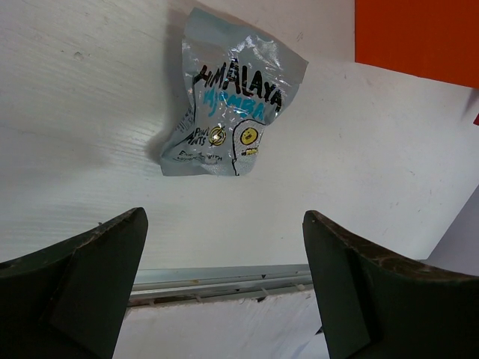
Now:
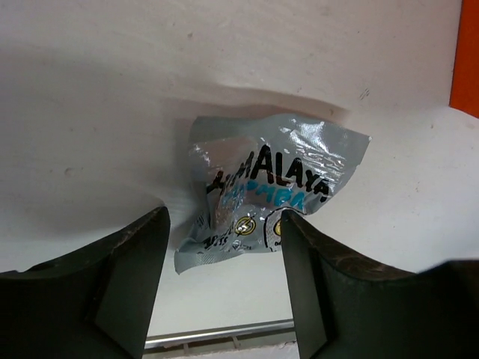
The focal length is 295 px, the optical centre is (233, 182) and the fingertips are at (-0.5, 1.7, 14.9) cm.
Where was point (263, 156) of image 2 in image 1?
[233, 69]
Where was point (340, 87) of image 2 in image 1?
[284, 26]
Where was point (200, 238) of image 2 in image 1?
[183, 137]
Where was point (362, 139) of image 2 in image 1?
[303, 62]
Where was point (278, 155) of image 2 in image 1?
[243, 69]
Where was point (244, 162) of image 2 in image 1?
[219, 69]
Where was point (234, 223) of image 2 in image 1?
[209, 130]
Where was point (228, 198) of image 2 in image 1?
[207, 98]
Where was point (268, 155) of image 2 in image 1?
[236, 68]
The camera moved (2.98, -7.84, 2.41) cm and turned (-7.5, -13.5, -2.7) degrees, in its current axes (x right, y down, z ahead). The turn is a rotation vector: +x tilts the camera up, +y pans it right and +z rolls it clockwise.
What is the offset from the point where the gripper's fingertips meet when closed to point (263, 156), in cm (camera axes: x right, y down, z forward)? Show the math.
Same point in image 1: (233, 69)
Lens distortion: small
Without the rotation = (233, 69) rotated by (7.5, 13.5, 2.7) degrees = (313, 19)
Parallax in y = 19 - 156 = -137 px
Pixels from centre = 19 - 182 = -163 px
Depth = (focal length × move down - pixels from centre × move ahead) / parallax = (295 × (-7.84) - (-163) × 2.41) / (-137) = (-2312.8 - (-392.83)) / (-137) = -1919.97 / (-137) = 14.0 cm
Right of the camera = (x - centre x) × depth / focal length = (263 - 233) × 14.0 / 295 = 1.4 cm
Down from the camera = (y - centre y) × depth / focal length = (156 - 182) × 14.0 / 295 = -1.2 cm
From the fingertips = (right, down, depth) - fingertips = (1.4, -1.2, 14.0) - (-0.5, 1.7, 14.9) = (1.9, -2.9, -0.9) cm
Would the fingertips close on that exact spot? no
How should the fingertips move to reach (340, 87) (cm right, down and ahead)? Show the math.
Same point in image 1: (284, 26)
Lens distortion: small
Without the rotation = (284, 26) rotated by (7.5, 13.5, 2.7) degrees = (378, -38)
Parallax in y = -38 - 87 = -125 px
Pixels from centre = -38 - 182 = -220 px
Depth = (focal length × move down - pixels from centre × move ahead) / parallax = (295 × (-7.84) - (-220) × 2.41) / (-125) = (-2312.8 - (-530.2)) / (-125) = -1782.6 / (-125) = 14.3 cm
Right of the camera = (x - centre x) × depth / focal length = (340 - 233) × 14.3 / 295 = 5.2 cm
Down from the camera = (y - centre y) × depth / focal length = (87 - 182) × 14.3 / 295 = -4.6 cm
From the fingertips = (right, down, depth) - fingertips = (5.2, -4.6, 14.3) - (-0.5, 1.7, 14.9) = (5.7, -6.3, -0.6) cm
Would the fingertips close on that exact spot? no
